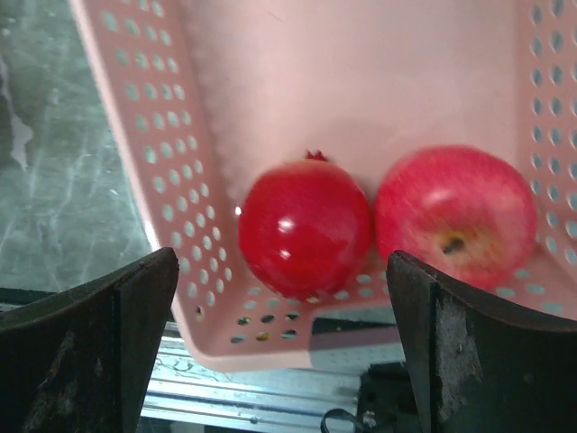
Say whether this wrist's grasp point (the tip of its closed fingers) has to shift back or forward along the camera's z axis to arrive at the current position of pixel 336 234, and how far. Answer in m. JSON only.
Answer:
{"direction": "forward", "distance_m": 0.023}

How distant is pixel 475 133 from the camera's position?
0.213 m

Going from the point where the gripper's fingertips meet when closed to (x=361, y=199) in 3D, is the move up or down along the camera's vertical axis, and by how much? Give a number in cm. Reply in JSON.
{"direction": "up", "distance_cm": 2.4}

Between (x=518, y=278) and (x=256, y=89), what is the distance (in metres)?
0.190

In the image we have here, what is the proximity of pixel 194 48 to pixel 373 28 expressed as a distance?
0.109m

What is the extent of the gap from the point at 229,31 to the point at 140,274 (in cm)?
16.3

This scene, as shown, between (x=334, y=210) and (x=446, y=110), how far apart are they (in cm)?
10.1

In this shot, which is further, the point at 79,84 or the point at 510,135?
the point at 79,84

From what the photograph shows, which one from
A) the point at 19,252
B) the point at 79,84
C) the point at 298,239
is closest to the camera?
the point at 298,239

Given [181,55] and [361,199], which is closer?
[361,199]

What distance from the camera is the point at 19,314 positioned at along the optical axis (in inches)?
3.14

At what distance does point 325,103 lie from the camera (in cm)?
21.8

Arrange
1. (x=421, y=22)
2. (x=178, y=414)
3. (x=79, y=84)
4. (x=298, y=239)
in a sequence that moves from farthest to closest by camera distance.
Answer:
(x=178, y=414) > (x=79, y=84) > (x=421, y=22) > (x=298, y=239)

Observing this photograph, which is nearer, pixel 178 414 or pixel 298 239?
pixel 298 239

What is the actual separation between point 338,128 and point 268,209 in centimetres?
7.8

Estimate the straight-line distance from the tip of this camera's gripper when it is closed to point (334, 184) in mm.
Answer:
49

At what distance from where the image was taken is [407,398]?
0.894ft

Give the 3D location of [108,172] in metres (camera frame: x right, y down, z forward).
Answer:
(-0.133, -0.029, 0.252)

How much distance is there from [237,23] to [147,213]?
127 mm

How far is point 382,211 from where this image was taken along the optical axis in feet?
0.594

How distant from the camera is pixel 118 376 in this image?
100 millimetres

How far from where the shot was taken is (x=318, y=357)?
18.3cm

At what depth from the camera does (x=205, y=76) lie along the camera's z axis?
22.2 cm

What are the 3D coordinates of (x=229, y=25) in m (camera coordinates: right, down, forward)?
(-0.039, -0.113, 0.211)

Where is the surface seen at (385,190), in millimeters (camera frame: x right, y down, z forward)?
(46, -12, 182)

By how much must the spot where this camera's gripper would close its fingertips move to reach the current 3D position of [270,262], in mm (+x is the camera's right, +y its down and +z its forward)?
(-9, 8, 31)

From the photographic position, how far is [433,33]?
0.654 feet
